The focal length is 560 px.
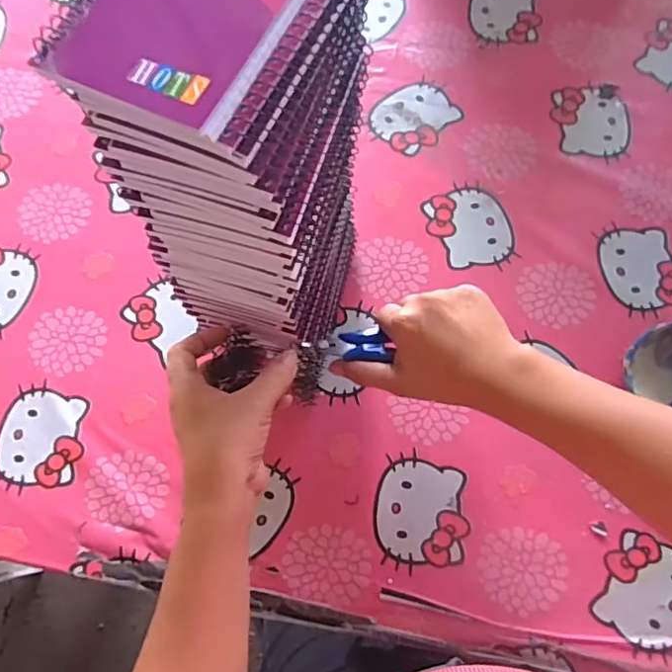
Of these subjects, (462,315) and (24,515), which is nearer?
(462,315)

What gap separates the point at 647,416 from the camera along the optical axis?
1.019ft

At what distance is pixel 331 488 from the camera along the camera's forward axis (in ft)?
1.458

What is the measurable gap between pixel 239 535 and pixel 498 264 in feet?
1.052

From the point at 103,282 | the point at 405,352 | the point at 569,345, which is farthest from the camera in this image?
the point at 103,282

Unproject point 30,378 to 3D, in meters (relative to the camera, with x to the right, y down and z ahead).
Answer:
(-0.260, 0.040, 0.495)

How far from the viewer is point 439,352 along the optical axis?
36.4 centimetres

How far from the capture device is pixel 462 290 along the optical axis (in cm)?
39.1

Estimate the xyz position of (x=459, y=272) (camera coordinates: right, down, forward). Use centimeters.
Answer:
(11.2, -5.4, 50.2)

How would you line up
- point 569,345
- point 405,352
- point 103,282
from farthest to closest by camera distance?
point 103,282, point 569,345, point 405,352

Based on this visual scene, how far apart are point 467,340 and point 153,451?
274 mm

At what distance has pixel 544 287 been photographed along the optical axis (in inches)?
19.39

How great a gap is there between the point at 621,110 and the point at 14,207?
59.0 cm

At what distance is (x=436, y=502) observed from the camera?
43.4 centimetres

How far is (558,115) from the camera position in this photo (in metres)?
0.552

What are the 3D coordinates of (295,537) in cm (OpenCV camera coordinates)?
(-3.0, 16.0, 43.3)

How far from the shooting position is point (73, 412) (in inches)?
18.98

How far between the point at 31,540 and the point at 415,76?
54.4 cm

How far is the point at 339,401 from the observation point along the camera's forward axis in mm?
468

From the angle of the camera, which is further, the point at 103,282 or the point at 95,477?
the point at 103,282

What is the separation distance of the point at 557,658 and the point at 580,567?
6.7 cm

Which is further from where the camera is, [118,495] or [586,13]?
[586,13]

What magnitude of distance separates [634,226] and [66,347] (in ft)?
1.707
